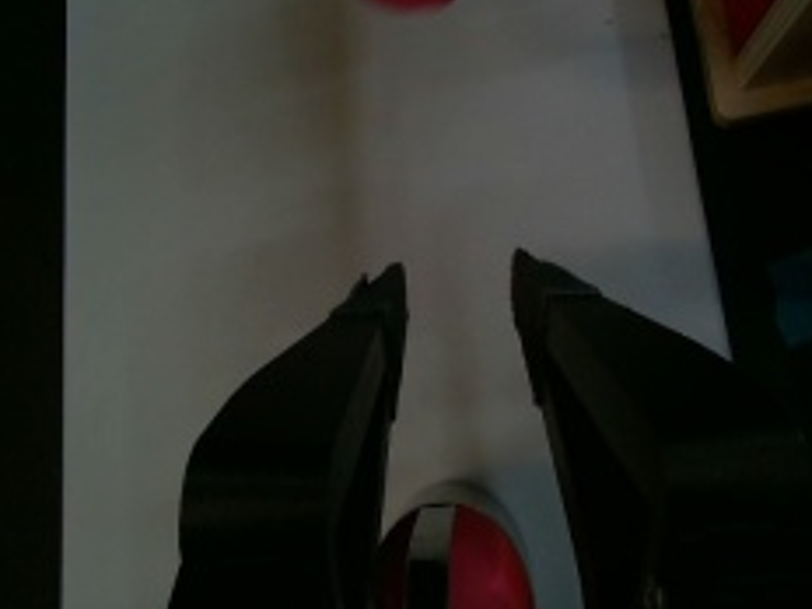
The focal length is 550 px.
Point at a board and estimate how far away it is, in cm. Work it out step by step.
Pixel: (404, 127)
Endpoints: (68, 223), (705, 223)
Size in the image = 705 - 68 = 637 px
Actual size ~ 26.5 cm
Distance from the camera = focal length * actual size / size in the image = 550 * 26.5 / 637 = 22.9 cm
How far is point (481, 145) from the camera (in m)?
0.22
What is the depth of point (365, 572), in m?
0.10
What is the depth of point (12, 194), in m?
0.25
